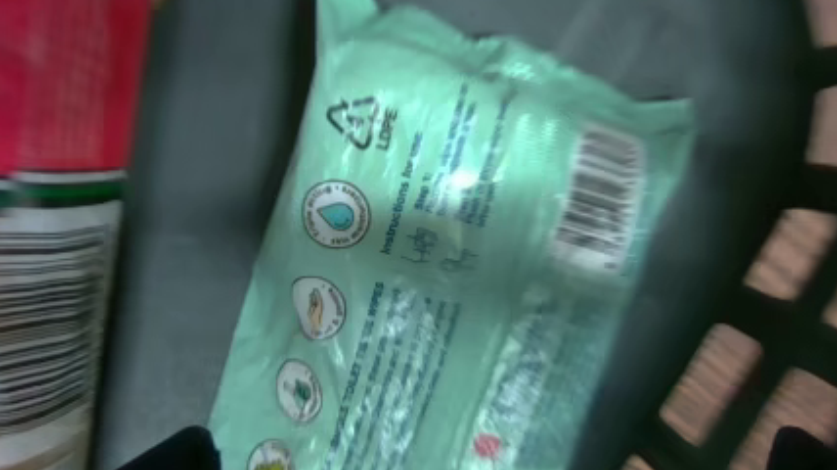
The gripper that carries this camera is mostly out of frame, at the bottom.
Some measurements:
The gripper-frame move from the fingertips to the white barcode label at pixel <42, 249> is 69 millimetres left, 27 millimetres up and 18 millimetres forward.
